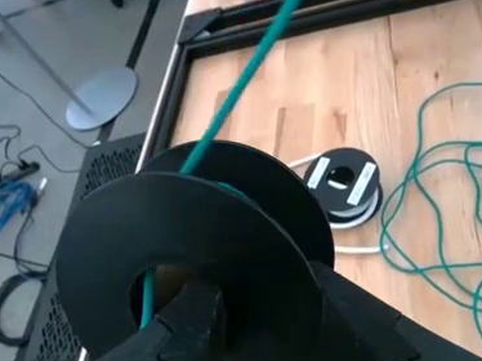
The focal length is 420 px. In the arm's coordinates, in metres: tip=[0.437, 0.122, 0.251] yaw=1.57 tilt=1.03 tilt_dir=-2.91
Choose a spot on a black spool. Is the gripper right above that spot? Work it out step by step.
Black spool: at (201, 253)
Going straight down, the gripper lands at: (269, 283)
Error right in the picture ≈ -0.007 m
Error up in the picture ≈ -0.004 m
Picture right, in the arm's axes = (cos(yaw), sin(yaw)) = (cos(1.57), sin(1.57)) = (0.001, 1.000)
Picture up, in the arm's axes = (-sin(yaw), cos(yaw)) = (-1.000, 0.001)
Move = error right × picture right + error up × picture up = -0.007 × (0.001, 1.000) + (-0.004) × (-1.000, 0.001) = (0.004, -0.007) m
Goal = tip + move = (0.437, 0.122) + (0.004, -0.007) = (0.441, 0.115) m
Distance to move = √(0.004² + (-0.007)²) = 0.008 m
Lined up (within 0.02 m)? 0.008 < 0.02, so yes
